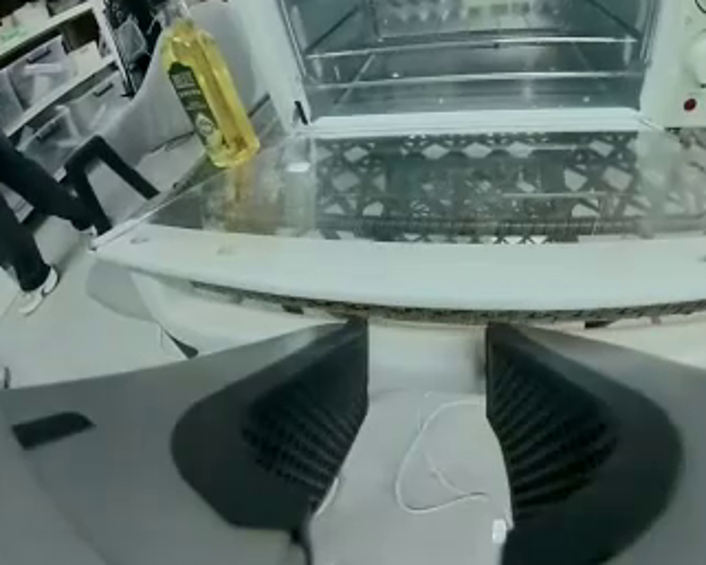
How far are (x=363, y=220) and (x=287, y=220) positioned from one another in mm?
72

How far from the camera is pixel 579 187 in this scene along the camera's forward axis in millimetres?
230

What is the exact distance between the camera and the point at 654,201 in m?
0.198

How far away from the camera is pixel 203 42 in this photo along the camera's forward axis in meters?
0.260

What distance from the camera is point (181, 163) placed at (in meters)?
0.791

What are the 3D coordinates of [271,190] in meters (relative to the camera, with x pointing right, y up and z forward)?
(-0.084, 0.089, 0.331)

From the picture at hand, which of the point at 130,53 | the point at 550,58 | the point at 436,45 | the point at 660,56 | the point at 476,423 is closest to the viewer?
the point at 660,56

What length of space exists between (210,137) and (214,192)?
0.059 metres

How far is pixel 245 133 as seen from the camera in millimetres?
353

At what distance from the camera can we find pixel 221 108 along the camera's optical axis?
0.309 m

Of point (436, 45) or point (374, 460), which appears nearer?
point (436, 45)

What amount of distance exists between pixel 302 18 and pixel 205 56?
0.102 m

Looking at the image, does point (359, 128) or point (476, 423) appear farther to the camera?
point (476, 423)

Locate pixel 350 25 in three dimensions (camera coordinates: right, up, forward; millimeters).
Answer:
(-18, 326, 348)

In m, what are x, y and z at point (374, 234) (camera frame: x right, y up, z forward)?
(0.017, 0.038, 0.269)

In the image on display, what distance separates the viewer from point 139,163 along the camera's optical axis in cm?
79.0

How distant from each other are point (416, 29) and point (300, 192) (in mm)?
318

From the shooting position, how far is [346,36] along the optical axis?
345mm

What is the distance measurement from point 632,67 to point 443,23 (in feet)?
0.960

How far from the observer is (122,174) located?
0.754m

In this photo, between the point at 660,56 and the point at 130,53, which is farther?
the point at 130,53

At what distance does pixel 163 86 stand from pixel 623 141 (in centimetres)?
91.6

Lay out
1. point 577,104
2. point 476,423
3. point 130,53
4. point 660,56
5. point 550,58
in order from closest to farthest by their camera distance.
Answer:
point 660,56, point 577,104, point 550,58, point 476,423, point 130,53
